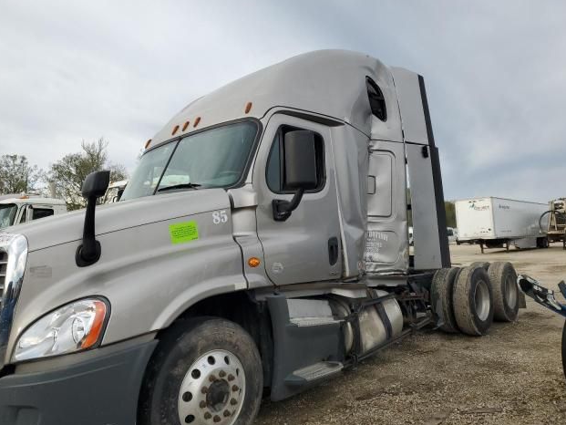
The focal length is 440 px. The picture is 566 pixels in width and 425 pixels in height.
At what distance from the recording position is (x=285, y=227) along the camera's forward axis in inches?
145

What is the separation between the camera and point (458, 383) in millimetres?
4276

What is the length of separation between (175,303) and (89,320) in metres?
0.51

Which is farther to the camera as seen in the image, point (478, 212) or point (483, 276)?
point (478, 212)

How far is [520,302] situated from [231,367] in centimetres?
605

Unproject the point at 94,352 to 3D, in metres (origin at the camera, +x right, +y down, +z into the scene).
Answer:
(-1.04, 0.77, 2.40)

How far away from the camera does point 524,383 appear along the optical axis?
419 cm

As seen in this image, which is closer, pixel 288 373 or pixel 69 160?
pixel 288 373

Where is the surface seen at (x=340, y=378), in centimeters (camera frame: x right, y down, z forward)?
(60, 174, 459)

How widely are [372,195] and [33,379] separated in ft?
13.1

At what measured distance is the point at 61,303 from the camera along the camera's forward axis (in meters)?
2.44

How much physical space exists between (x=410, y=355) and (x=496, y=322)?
8.33 feet

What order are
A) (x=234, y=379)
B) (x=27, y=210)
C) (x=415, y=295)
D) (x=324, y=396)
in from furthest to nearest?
(x=27, y=210), (x=415, y=295), (x=324, y=396), (x=234, y=379)

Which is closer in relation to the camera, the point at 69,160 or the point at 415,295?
the point at 415,295

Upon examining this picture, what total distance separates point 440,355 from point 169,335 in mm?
3751

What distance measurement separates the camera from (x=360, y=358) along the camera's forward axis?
14.2 ft

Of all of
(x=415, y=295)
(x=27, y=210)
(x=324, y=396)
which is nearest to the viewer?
(x=324, y=396)

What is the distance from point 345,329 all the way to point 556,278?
451 inches

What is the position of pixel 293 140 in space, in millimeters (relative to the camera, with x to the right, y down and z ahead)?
(78, -559, 3400)

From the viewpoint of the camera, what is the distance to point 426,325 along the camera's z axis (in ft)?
19.9

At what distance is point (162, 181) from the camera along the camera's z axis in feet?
12.7

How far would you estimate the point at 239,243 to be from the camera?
3.28 metres

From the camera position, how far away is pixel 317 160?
13.8 ft
